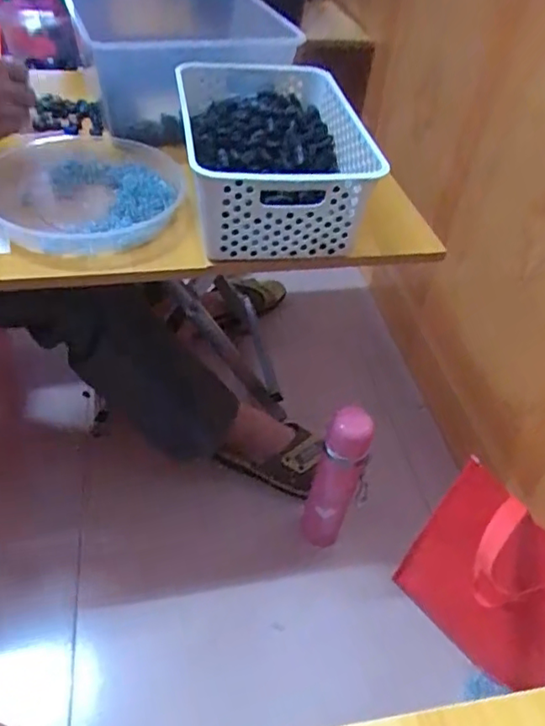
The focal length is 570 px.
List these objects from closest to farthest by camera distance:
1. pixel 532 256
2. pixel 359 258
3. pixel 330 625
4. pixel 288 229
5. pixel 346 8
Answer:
pixel 288 229, pixel 359 258, pixel 532 256, pixel 330 625, pixel 346 8

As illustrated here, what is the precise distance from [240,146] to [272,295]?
0.633 metres

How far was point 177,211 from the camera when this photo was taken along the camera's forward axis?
655 mm

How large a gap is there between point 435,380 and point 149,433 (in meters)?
0.676

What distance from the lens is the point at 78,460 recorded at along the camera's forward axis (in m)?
1.035

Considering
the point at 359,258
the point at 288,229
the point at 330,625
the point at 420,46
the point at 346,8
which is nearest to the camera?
the point at 288,229

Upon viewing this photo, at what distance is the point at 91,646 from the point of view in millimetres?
860

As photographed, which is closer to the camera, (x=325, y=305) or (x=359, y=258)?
(x=359, y=258)

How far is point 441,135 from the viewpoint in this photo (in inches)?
41.34

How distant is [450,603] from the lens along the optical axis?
856 millimetres

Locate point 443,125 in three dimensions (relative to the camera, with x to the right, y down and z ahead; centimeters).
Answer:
(30.7, -42.7, 102.4)

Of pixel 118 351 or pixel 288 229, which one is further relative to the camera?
pixel 118 351

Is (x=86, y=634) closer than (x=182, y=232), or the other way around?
(x=182, y=232)

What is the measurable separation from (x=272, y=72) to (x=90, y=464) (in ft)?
2.341

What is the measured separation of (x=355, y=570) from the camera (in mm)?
898

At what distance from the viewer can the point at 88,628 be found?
86.0 cm

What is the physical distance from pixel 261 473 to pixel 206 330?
0.273m

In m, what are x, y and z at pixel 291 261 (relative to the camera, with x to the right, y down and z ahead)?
(0.022, -0.115, 0.649)

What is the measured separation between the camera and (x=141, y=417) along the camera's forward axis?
1022 mm

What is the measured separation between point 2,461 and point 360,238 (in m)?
0.793

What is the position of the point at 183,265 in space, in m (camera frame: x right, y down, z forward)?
(-0.098, -0.108, 0.630)

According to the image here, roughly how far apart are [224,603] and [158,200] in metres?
0.599

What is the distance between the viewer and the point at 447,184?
1042mm
